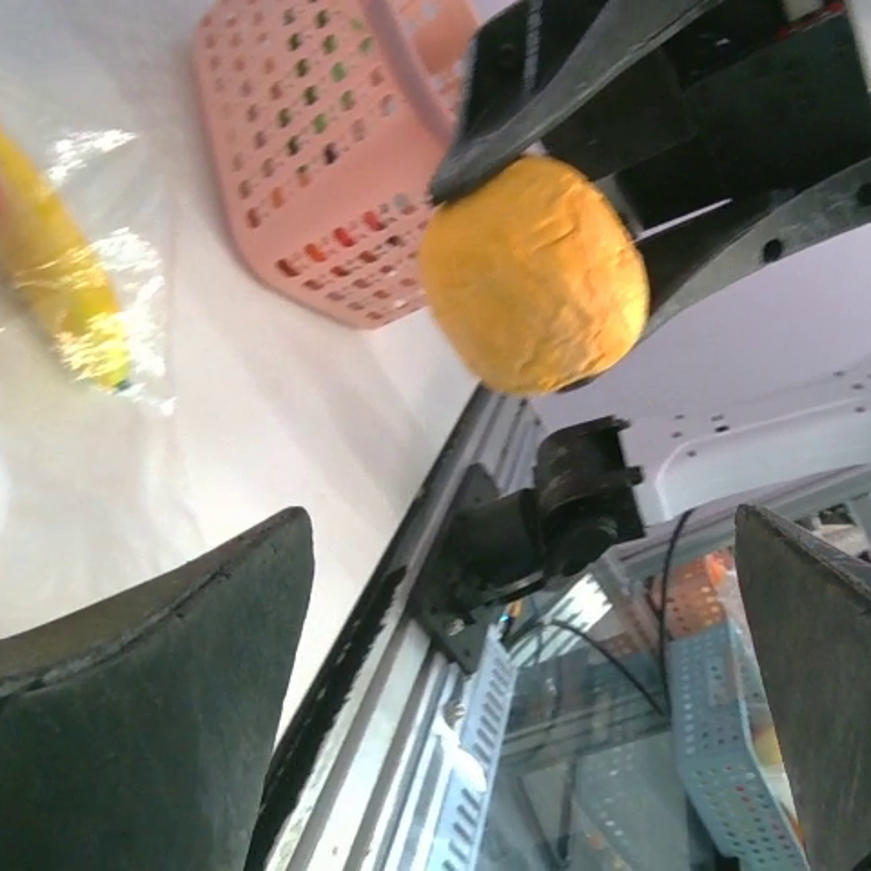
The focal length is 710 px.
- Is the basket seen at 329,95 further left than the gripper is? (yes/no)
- yes
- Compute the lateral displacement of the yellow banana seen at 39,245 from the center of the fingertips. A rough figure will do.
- left 198 millimetres
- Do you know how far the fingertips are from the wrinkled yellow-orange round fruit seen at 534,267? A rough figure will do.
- roughly 62 millimetres
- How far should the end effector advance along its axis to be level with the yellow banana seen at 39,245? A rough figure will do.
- roughly 162 millimetres
